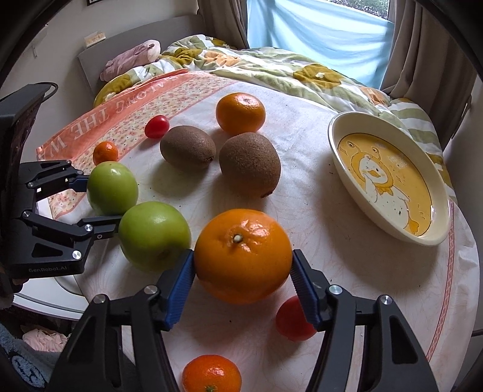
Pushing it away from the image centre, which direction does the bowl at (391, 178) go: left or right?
right

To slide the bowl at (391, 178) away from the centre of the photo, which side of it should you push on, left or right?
left

